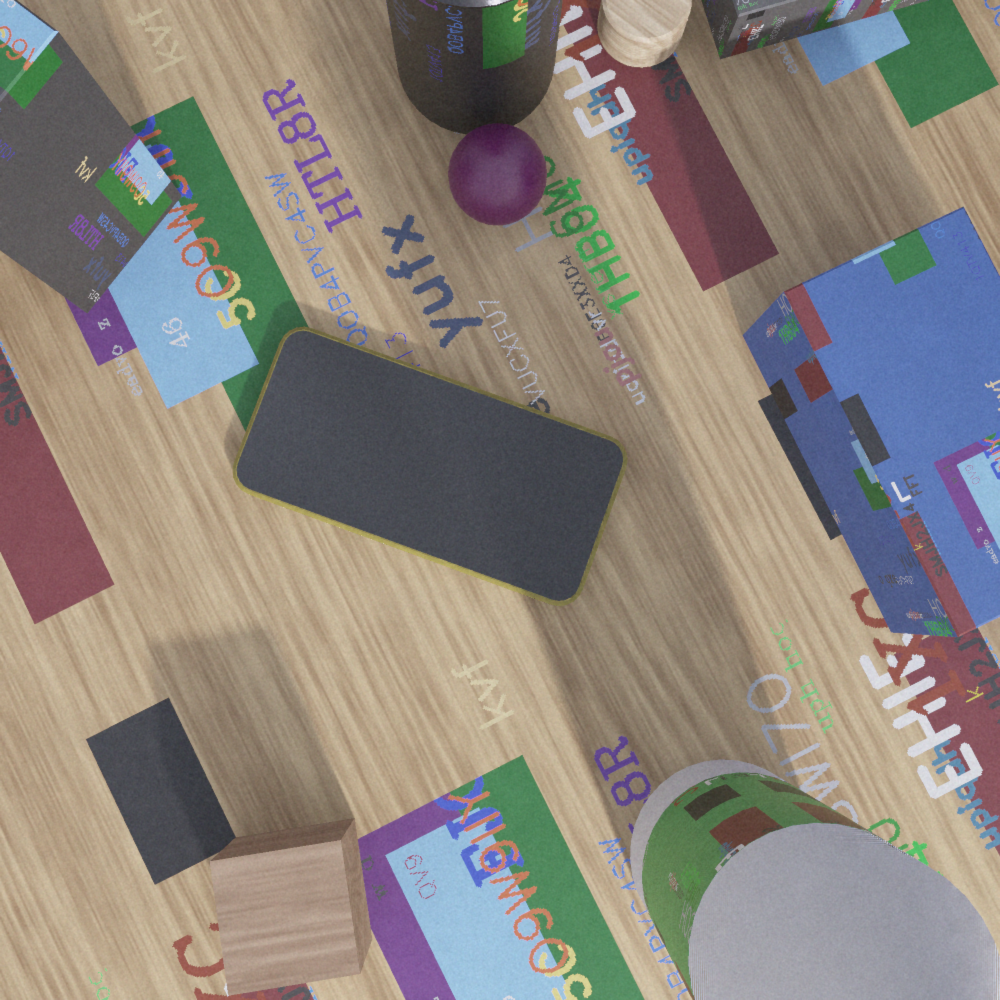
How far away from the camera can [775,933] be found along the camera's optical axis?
0.31 meters

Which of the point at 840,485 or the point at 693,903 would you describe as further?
the point at 840,485

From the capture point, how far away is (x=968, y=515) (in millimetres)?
447

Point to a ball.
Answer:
(497,174)

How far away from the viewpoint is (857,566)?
0.52 m

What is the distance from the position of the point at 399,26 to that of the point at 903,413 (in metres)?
0.23

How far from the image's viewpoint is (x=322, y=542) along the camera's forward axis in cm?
52.0

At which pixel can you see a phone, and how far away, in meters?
[430, 466], 0.515 meters

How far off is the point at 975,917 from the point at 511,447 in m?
0.26

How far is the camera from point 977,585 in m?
0.45

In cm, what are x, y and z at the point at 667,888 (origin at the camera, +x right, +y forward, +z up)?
(5.4, 41.2, -12.5)

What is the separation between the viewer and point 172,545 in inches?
20.46

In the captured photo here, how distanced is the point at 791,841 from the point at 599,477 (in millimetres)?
200

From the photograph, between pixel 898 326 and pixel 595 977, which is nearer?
pixel 898 326

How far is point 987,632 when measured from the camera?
52.0 cm

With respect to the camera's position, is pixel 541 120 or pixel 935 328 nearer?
pixel 935 328

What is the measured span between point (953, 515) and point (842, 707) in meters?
0.11

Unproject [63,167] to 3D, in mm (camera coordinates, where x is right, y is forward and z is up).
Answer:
(-148, 433, 113)

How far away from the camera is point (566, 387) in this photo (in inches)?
20.72
